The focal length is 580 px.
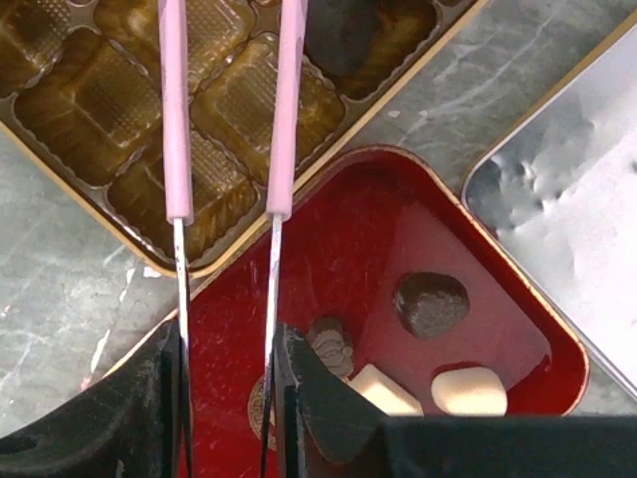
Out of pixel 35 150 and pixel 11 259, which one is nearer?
pixel 35 150

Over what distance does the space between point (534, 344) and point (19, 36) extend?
272 millimetres

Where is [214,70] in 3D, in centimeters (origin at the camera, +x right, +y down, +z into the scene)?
(-4.2, -6.8, 23.5)

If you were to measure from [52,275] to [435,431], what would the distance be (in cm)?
26.3

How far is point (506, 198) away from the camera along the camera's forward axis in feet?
0.901

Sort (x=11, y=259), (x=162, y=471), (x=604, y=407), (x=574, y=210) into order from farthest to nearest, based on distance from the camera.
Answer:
(x=604, y=407), (x=574, y=210), (x=11, y=259), (x=162, y=471)

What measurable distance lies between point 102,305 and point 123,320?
1.2cm

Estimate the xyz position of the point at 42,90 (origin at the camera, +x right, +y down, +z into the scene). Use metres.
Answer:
(-0.100, -0.054, 0.203)

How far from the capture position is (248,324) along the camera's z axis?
0.911 feet

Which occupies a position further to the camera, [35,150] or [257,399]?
[257,399]

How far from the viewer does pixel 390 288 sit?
281 millimetres

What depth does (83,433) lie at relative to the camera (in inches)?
2.97

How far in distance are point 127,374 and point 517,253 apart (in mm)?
219

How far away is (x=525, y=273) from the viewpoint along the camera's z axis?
284mm

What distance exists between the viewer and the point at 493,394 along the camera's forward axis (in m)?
0.282

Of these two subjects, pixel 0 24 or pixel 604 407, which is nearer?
pixel 0 24

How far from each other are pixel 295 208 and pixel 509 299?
11.3 cm

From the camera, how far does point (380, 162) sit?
0.260m

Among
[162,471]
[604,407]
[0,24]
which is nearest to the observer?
[162,471]

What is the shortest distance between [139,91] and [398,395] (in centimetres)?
18.2

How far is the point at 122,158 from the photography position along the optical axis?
230 millimetres

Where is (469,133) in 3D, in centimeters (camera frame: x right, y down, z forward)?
(6.6, -4.7, 26.8)

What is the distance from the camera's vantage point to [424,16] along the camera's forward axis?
0.207 metres
